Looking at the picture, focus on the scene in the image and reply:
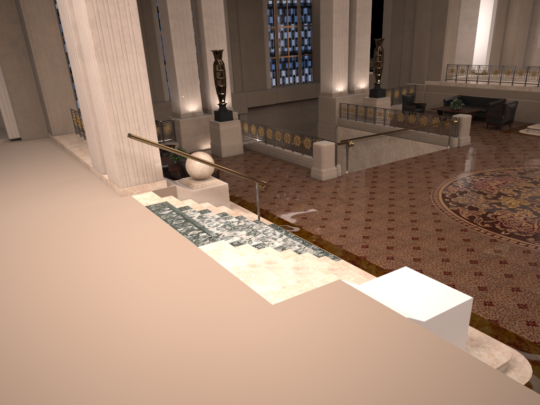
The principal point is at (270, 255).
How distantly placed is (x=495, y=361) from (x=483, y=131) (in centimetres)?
1224

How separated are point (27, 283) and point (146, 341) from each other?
182 centimetres

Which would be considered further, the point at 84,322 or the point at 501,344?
the point at 501,344

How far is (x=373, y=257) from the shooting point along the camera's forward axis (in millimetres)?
6998

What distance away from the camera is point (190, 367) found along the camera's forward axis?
11.0ft

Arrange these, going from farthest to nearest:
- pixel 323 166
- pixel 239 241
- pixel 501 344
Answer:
pixel 323 166 → pixel 239 241 → pixel 501 344

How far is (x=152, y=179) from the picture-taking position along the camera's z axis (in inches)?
287

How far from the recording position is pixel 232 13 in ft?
67.0

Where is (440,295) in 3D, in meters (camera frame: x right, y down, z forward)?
(1.60, 0.37, 4.36)

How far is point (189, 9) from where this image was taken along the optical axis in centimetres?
1292

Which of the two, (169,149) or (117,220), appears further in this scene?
(169,149)

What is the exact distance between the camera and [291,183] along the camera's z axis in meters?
10.6

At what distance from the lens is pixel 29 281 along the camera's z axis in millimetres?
4714

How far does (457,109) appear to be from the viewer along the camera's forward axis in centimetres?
1601

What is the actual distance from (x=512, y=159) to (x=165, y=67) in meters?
14.9

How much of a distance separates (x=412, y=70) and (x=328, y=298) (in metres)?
17.8

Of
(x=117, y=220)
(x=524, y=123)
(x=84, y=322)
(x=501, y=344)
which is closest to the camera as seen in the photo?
(x=84, y=322)

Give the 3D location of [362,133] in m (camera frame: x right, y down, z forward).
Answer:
(3.13, -4.13, 15.71)

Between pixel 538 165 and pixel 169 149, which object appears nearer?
pixel 169 149

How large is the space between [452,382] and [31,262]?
4402mm

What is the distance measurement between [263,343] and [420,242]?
4604 mm

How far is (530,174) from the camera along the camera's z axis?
1033 centimetres

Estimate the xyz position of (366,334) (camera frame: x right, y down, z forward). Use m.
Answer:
(0.75, 0.61, 3.60)
